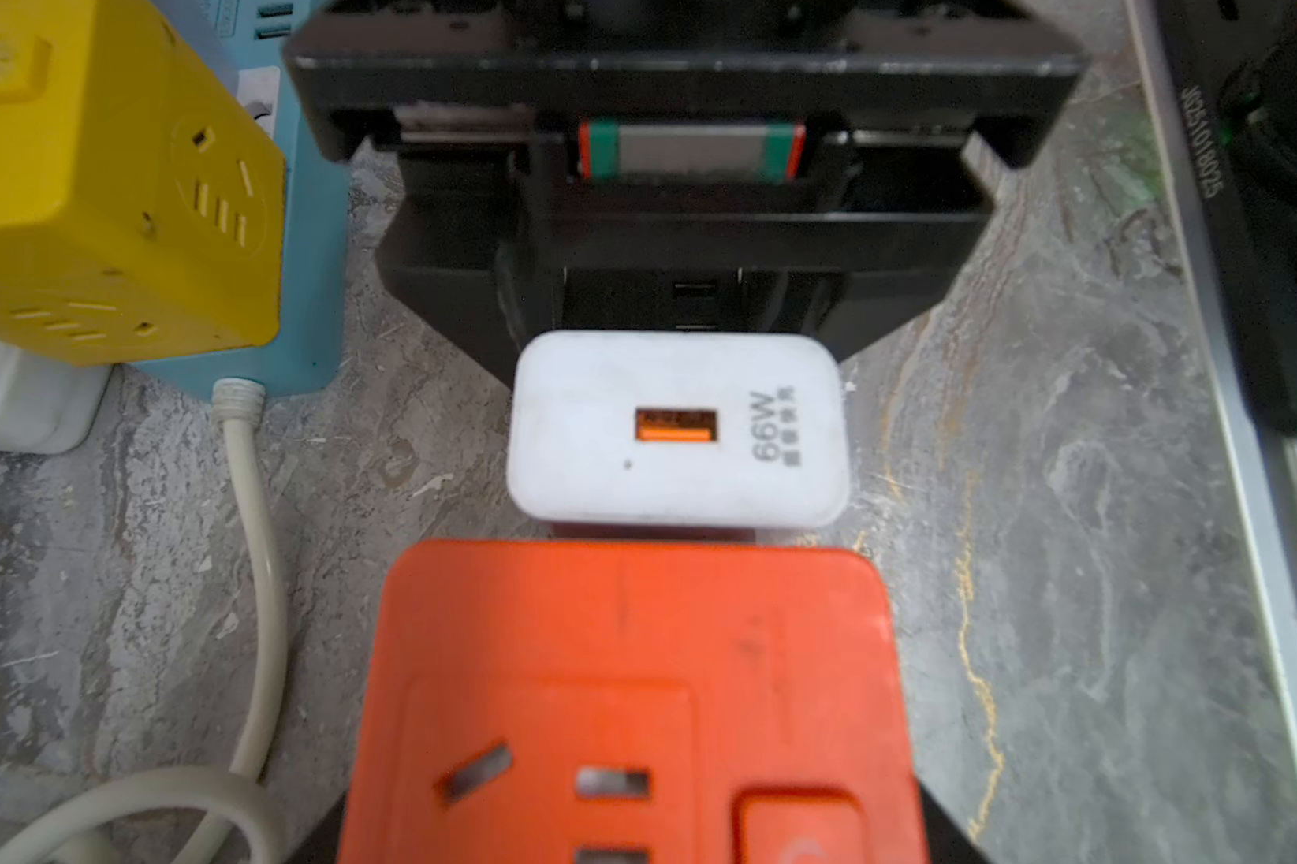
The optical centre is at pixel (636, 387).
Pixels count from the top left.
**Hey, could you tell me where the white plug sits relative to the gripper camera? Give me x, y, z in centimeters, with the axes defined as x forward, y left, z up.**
[7.5, -0.7, -0.3]

